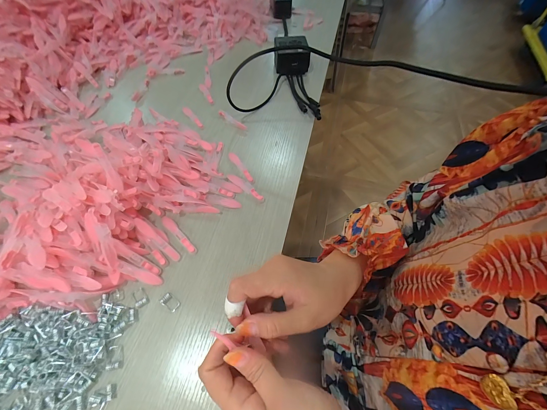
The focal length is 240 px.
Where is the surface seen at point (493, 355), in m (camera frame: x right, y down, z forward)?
(0.147, 0.101, 0.159)

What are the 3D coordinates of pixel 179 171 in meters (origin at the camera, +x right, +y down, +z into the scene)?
(-0.147, -0.052, 0.374)

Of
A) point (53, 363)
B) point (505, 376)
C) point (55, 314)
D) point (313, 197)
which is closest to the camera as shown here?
point (505, 376)

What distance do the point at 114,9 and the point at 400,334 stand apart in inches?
35.08

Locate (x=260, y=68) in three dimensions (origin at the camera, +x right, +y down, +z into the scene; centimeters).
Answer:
(-3.0, -31.8, 55.4)

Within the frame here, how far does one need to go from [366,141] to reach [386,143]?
0.129m

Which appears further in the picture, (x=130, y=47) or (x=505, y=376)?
(x=130, y=47)

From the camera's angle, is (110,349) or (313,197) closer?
(110,349)

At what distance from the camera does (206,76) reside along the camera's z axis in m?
0.547

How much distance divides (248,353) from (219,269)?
0.484ft

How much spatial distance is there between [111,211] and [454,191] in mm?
398

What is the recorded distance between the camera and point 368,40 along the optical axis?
82.59 inches

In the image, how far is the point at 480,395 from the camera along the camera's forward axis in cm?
16.6

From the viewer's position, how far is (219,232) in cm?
34.4

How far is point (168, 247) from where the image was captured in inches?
12.69

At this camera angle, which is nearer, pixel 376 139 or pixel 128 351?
pixel 128 351

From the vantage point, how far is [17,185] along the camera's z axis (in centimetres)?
36.3

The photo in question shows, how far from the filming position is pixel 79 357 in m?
0.257

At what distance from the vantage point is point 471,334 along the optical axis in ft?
0.594

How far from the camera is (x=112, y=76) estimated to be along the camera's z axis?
543mm

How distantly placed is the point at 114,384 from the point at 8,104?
537 millimetres

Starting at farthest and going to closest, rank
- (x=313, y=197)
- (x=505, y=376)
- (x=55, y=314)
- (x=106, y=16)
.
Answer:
(x=313, y=197) > (x=106, y=16) > (x=55, y=314) > (x=505, y=376)

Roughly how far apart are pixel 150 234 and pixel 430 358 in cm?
33.6
